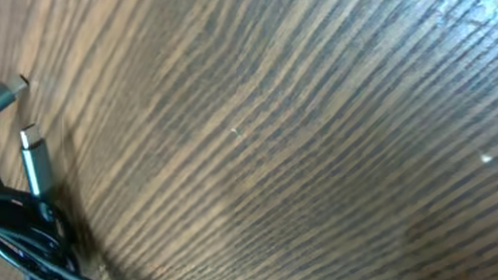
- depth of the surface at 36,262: 7.3 in
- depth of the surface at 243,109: 4.8 in
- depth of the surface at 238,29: 4.5 in
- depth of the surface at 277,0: 4.2 in
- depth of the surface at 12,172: 9.0 in
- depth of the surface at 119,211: 6.9 in
